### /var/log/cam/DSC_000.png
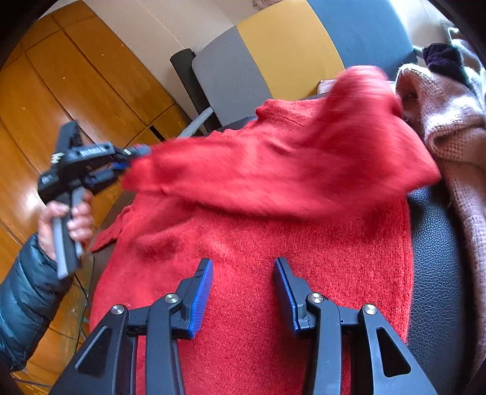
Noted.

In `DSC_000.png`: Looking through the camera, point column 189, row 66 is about 90.0 cm away.
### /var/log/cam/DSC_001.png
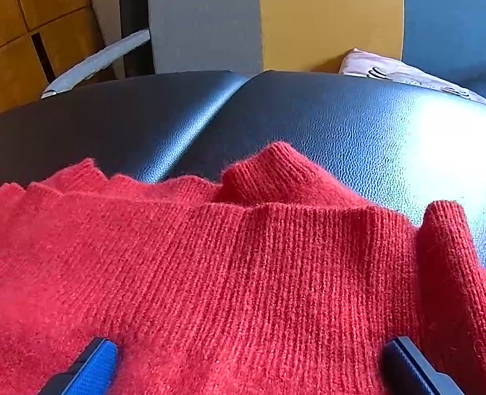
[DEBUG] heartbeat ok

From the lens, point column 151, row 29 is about 96.8 cm away.
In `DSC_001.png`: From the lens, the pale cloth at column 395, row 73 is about 66.7 cm away.
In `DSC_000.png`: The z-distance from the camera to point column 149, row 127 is 116.1 cm.
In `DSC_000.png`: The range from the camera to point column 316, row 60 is 59.5 cm.
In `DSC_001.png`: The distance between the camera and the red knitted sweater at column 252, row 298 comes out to 12.1 cm.
